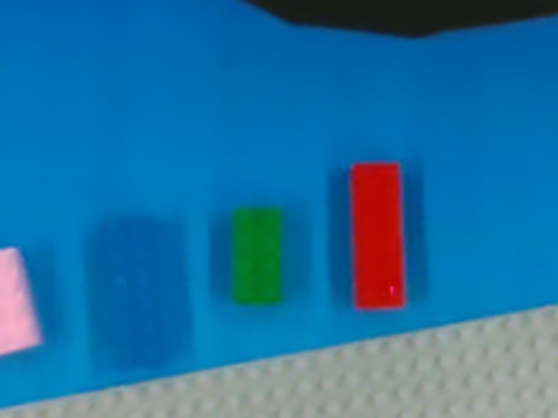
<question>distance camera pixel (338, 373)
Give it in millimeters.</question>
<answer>363 mm.</answer>
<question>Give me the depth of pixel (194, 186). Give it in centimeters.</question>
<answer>36.9 cm.</answer>
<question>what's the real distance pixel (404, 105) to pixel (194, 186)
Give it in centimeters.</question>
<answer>7.3 cm.</answer>
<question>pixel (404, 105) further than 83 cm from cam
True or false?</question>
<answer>False.</answer>
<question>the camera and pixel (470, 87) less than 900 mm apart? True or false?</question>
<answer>True.</answer>
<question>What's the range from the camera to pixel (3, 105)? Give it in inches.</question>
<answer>14.6 in.</answer>
